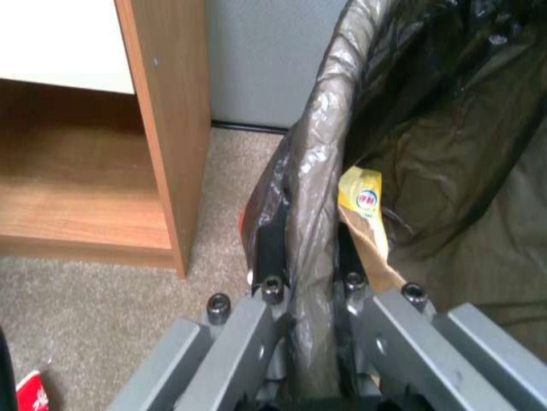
Is the point at (20, 283) set back farther from the camera than the point at (205, 105)? (Y/N)
Answer: N
Is the point at (229, 119) set back farther from the camera than the point at (116, 108)? (Y/N)
Answer: Y
Is the point at (174, 24) set back farther from the camera than the point at (252, 88)? (Y/N)
Answer: N
How far into the scene is the point at (215, 237), counting from the camera in inches?
Answer: About 18.6 inches
Distance between the point at (116, 108) and the point at (205, 105) please
In inches, please.
Answer: About 6.5 inches
I want to know how far the point at (215, 237) is from the point at (252, 88). In inches, please.
Answer: About 9.4 inches
